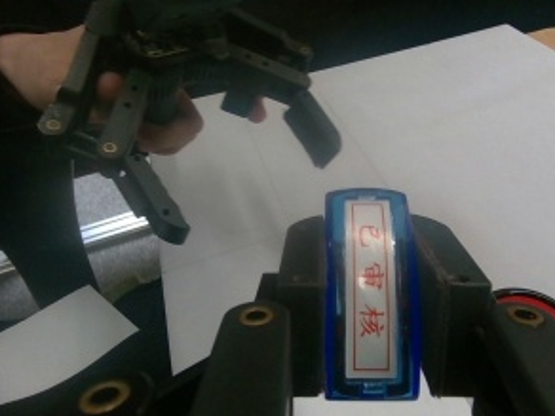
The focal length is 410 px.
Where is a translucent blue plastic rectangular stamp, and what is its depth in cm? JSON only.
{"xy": [371, 289], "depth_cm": 8.7}
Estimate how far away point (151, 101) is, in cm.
20.7
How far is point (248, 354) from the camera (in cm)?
6.1
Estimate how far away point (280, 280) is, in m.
0.078
